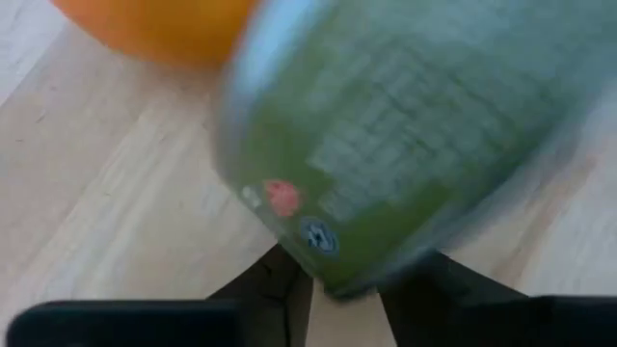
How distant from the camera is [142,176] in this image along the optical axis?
114mm

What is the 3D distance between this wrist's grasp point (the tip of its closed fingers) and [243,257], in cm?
3.6

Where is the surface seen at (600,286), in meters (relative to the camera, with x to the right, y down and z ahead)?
(0.103, 0.039, 0.110)

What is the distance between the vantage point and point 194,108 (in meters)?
0.118

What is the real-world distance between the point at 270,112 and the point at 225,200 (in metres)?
0.060

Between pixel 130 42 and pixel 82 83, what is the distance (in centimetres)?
4.7

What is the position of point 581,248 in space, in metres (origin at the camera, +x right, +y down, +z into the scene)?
(0.098, 0.026, 0.112)

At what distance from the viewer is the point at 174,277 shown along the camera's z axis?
11.0 cm

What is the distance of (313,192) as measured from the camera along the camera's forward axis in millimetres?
64

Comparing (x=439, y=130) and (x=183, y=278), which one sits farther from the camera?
(x=183, y=278)

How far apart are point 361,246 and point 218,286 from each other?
67mm

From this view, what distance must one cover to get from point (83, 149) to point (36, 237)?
3.5 cm

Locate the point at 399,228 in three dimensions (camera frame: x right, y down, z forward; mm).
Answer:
(17, 10, 61)

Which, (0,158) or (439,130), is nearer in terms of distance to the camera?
(439,130)

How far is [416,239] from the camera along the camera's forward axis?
0.203ft

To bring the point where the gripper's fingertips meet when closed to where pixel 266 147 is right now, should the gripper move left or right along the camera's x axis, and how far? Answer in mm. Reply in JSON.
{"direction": "left", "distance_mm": 19}

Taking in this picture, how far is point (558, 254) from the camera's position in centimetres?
11.2

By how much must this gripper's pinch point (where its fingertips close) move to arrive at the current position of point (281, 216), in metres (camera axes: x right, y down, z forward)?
(-0.017, -0.010, -0.040)

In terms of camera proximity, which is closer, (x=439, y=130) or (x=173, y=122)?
(x=439, y=130)

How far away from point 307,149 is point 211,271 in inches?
2.79

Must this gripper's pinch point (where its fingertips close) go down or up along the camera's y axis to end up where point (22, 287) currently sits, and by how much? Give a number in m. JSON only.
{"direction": "down", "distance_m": 0.020}

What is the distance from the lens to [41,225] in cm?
11.2

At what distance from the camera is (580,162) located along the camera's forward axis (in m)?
0.116

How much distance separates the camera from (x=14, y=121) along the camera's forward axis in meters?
0.117

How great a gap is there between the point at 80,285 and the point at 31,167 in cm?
4.8
